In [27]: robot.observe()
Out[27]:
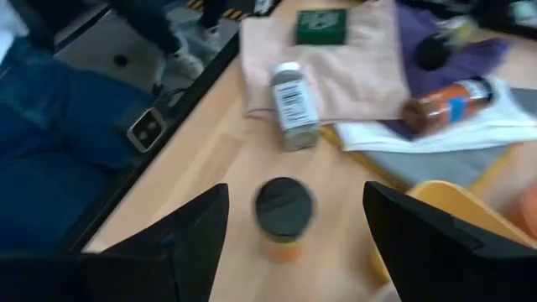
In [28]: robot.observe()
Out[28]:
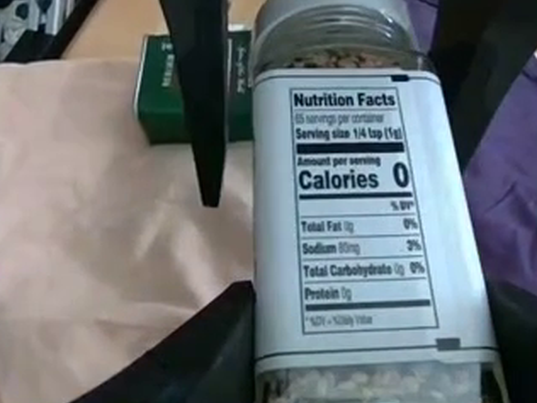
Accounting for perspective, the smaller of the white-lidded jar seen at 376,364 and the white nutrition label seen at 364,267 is the white nutrition label.
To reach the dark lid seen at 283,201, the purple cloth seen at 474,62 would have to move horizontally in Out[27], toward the left.
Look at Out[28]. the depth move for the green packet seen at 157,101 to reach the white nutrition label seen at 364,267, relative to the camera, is closer
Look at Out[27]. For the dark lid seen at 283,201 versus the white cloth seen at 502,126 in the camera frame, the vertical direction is down.
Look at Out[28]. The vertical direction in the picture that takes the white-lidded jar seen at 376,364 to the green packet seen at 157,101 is up.
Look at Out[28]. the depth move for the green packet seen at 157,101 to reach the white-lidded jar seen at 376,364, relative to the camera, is closer
